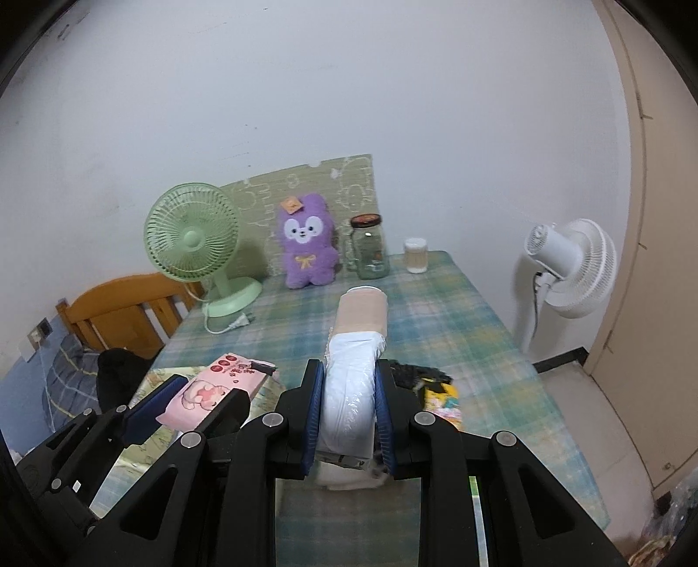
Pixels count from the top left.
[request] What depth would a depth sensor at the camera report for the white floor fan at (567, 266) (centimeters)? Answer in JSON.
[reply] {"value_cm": 52.3}
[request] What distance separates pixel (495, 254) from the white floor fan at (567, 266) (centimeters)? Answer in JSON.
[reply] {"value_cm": 24.1}
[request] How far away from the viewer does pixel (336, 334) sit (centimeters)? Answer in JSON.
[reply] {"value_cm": 13.3}
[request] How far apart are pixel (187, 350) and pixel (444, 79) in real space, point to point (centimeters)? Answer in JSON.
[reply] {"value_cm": 88.5}
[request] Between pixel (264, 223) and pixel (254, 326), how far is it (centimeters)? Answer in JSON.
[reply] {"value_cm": 29.0}
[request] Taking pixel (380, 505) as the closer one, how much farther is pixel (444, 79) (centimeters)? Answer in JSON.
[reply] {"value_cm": 25.2}
